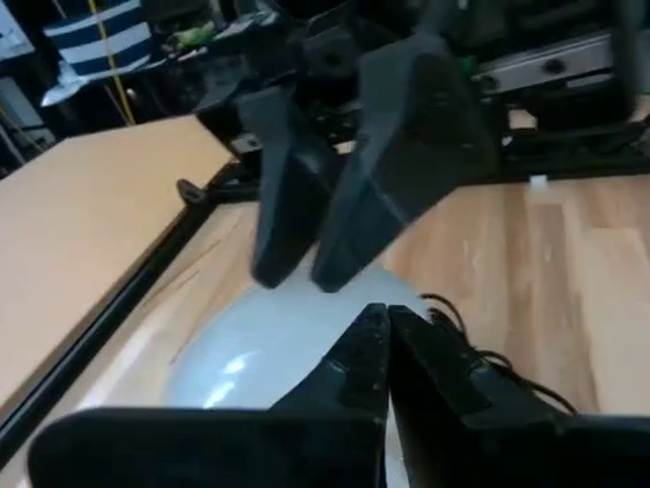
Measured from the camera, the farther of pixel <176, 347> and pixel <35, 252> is pixel <35, 252>.
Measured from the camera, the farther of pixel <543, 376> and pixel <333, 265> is pixel <543, 376>.
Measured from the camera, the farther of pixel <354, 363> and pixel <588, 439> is pixel <354, 363>.
